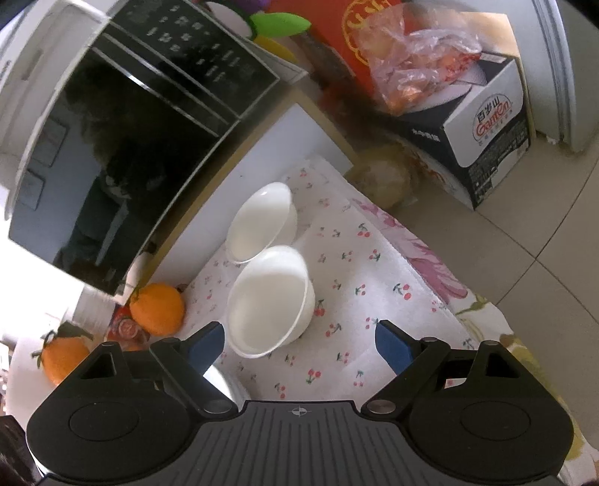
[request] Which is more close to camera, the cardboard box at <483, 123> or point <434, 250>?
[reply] The cardboard box at <483, 123>
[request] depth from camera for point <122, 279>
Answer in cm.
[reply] About 39.8 cm
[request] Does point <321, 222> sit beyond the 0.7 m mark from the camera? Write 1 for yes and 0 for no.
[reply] 0
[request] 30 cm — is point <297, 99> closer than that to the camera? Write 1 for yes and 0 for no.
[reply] 0
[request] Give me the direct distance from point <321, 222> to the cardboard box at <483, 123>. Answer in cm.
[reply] About 34.8 cm
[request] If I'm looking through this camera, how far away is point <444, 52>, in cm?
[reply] About 30.6 cm
